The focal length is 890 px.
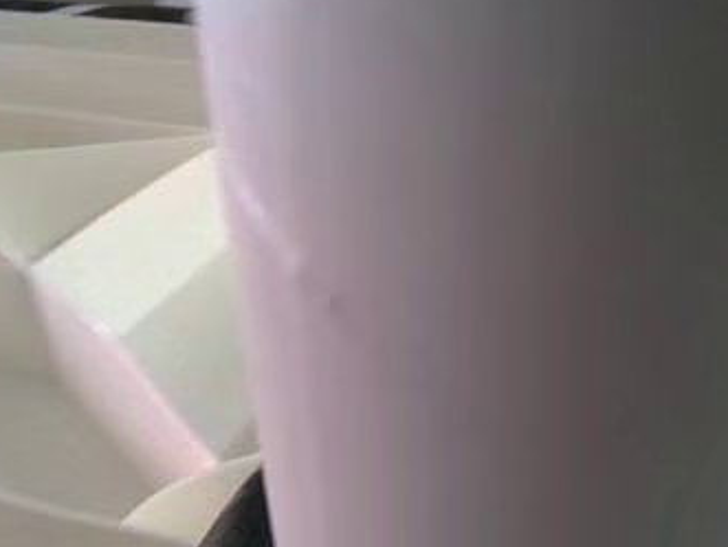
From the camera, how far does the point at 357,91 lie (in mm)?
53

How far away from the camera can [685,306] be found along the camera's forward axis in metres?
0.047

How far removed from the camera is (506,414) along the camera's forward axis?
0.173 feet

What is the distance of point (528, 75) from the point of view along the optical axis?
4.7cm

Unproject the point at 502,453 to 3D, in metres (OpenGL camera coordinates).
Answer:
(0.009, -0.011, -0.054)

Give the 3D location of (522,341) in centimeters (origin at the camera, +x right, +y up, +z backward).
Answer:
(0.9, -0.4, -5.1)

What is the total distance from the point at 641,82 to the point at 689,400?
0.018 metres

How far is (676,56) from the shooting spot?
0.145 ft

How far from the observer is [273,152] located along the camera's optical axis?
0.060 metres

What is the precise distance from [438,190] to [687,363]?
0.017m

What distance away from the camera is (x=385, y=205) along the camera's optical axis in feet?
0.174

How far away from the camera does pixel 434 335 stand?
2.11 inches

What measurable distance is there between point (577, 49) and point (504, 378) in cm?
1.9

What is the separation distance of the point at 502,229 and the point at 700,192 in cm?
1.1

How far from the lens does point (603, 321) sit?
49 mm

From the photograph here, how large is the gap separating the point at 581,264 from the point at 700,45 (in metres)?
0.013

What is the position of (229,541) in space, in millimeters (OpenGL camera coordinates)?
(-10, -21, -68)
